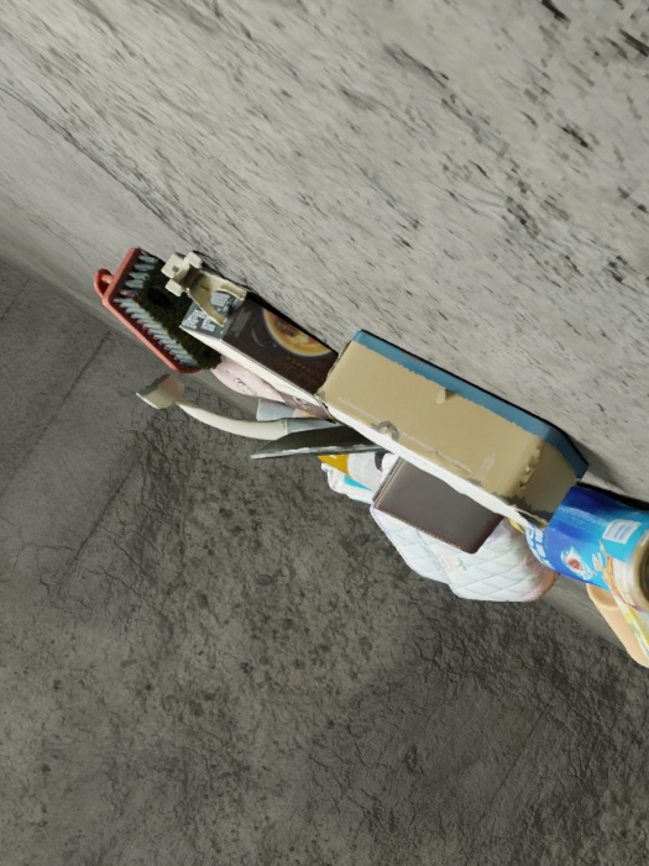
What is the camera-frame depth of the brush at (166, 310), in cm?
107.9
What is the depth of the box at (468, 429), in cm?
74.0
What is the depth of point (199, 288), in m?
0.876
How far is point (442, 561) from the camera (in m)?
0.973
